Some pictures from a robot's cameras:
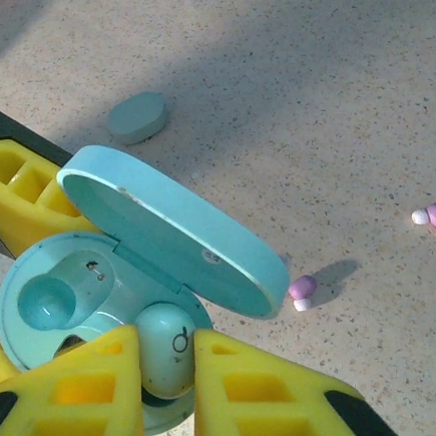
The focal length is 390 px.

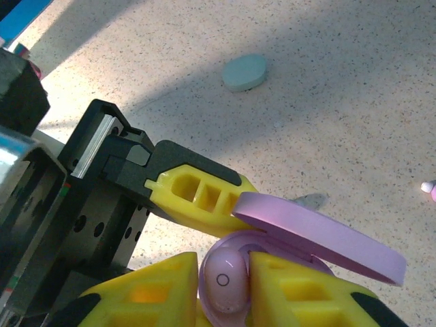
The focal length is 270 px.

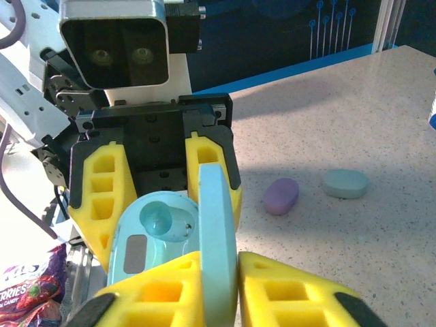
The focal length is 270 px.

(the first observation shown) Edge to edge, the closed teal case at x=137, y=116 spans 60 millimeters.
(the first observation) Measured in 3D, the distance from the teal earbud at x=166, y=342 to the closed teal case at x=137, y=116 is 315 millimeters.
